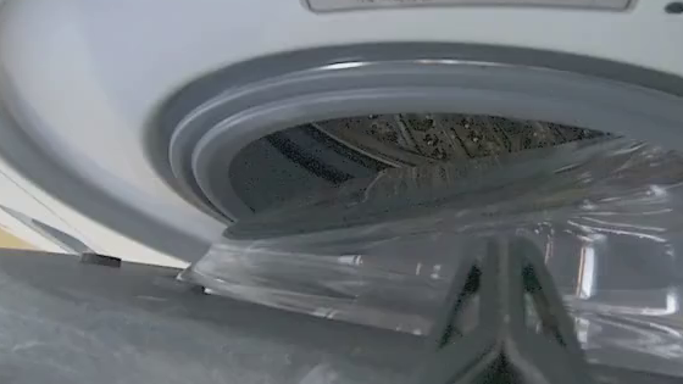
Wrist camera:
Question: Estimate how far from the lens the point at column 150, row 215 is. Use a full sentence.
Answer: The z-distance from the camera to the point at column 150, row 215 is 15.6in.

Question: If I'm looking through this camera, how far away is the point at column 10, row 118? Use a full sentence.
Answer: The camera depth at the point at column 10, row 118 is 10.9in.

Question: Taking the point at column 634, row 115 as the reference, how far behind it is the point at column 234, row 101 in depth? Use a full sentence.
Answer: The depth gap between the point at column 634, row 115 and the farther point at column 234, row 101 is 1.9in.

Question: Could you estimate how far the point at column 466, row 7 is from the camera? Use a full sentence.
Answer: The camera is separated from the point at column 466, row 7 by 5.7in.

